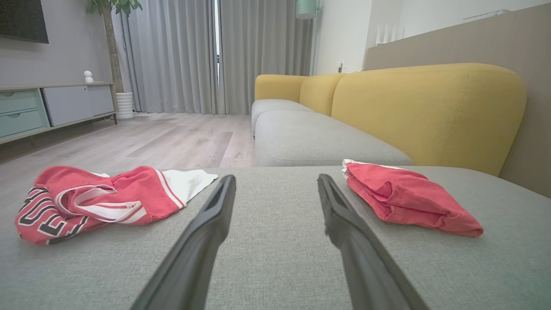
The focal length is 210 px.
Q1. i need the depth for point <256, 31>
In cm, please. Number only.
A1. 333.9

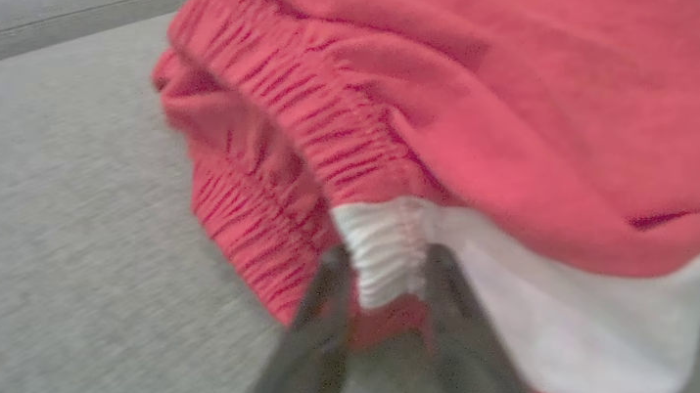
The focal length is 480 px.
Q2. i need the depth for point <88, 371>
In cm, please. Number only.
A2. 10.8

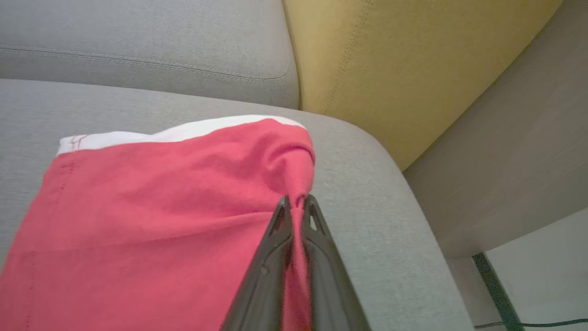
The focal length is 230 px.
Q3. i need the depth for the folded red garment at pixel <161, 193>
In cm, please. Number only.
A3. 15.1

